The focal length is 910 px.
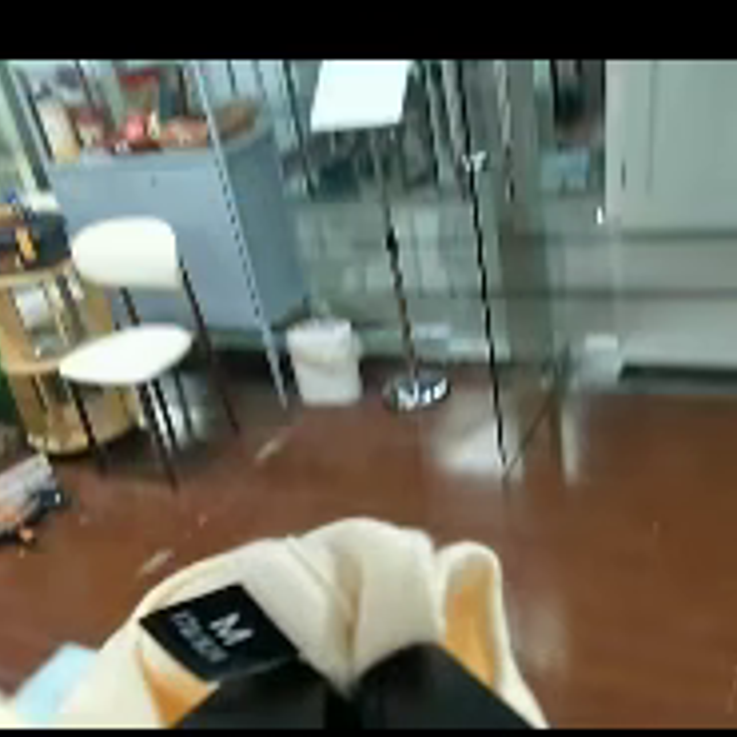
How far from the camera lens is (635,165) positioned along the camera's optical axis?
2.642m

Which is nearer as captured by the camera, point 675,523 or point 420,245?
point 675,523

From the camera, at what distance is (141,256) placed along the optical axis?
284.1 cm

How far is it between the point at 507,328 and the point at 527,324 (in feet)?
0.230

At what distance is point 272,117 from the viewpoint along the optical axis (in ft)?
10.393

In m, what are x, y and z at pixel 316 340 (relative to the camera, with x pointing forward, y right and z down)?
(3.088, -0.175, -0.093)

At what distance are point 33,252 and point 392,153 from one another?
1.193m

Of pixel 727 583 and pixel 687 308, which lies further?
pixel 687 308

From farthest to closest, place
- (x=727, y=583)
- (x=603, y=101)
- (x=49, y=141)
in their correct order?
(x=49, y=141)
(x=603, y=101)
(x=727, y=583)

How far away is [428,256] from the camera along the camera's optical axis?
312.3 cm

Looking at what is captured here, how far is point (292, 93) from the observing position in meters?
3.106

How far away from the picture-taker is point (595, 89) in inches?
103.08

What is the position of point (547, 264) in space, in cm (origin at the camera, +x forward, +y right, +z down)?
(288.7, 55.4, -31.8)

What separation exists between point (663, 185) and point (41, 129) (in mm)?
2234

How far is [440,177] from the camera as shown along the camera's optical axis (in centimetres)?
298.7

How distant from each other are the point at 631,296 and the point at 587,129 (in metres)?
0.514

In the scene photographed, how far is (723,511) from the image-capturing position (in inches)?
85.13

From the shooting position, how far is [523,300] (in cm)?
296.1

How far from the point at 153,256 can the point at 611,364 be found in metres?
1.475

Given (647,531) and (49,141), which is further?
(49,141)

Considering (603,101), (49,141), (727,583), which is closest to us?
(727,583)

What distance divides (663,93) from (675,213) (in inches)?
12.87

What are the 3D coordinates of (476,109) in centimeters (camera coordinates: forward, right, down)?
(274.1, 31.1, -74.9)
